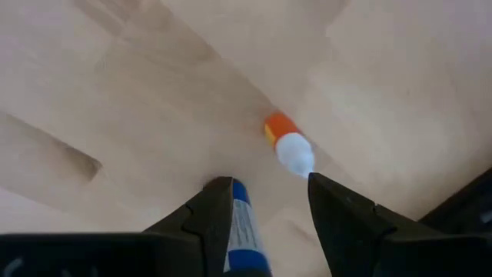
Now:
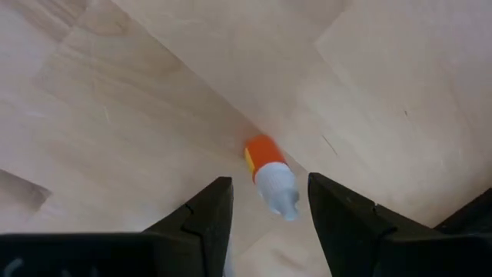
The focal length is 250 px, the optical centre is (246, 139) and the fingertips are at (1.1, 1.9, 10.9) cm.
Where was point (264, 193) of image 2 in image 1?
[285, 161]
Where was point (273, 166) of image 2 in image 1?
[291, 136]
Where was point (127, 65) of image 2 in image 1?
[169, 54]
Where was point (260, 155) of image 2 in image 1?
[279, 128]
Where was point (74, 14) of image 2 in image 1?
[128, 11]
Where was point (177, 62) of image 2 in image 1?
[209, 51]
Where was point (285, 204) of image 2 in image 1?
[305, 167]
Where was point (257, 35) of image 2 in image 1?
[274, 28]
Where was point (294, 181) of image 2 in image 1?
[310, 148]
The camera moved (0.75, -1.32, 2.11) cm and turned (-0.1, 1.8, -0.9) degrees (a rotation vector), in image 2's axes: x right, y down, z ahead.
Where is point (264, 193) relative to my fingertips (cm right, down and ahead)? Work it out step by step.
Same point in image 1: (285, 161)
Lens distortion: small
With the camera's turn undone = (285, 161) rotated by (0.1, -1.8, 0.9) degrees = (277, 161)
Disparity in y = 161 - 193 = -32 px
Pixels from centre = 161 - 139 = 22 px
Depth = (focal length × move down - pixels from centre × move ahead) / disparity = (250 × (-1.32) - 22 × 2.11) / (-32) = (-330 - 46.42) / (-32) = -376.42 / (-32) = 11.8 cm
Right of the camera = (x - centre x) × depth / focal length = (264 - 246) × 11.8 / 250 = 0.8 cm
Down from the camera = (y - centre y) × depth / focal length = (193 - 139) × 11.8 / 250 = 2.5 cm
Offset = (right, down, depth) - fingertips = (0.8, 2.5, 11.8) - (1.1, 1.9, 10.9) = (-0.3, 0.6, 0.9) cm
Would the fingertips close on that exact spot? maybe
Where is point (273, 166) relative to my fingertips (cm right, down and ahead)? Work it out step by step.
Same point in image 1: (291, 136)
Lens distortion: small
With the camera's turn undone = (291, 136) rotated by (0.1, -1.8, 0.9) degrees = (283, 136)
Disparity in y = 136 - 166 = -30 px
Pixels from centre = 136 - 139 = -3 px
Depth = (focal length × move down - pixels from centre × move ahead) / disparity = (250 × (-1.32) - (-3) × 2.11) / (-30) = (-330 - (-6.33)) / (-30) = -323.67 / (-30) = 10.8 cm
Right of the camera = (x - centre x) × depth / focal length = (273 - 246) × 10.8 / 250 = 1.2 cm
Down from the camera = (y - centre y) × depth / focal length = (166 - 139) × 10.8 / 250 = 1.2 cm
Offset = (right, down, depth) - fingertips = (1.2, 1.2, 10.8) - (1.1, 1.9, 10.9) = (0.1, -0.7, -0.1) cm
Would the fingertips close on that exact spot? yes
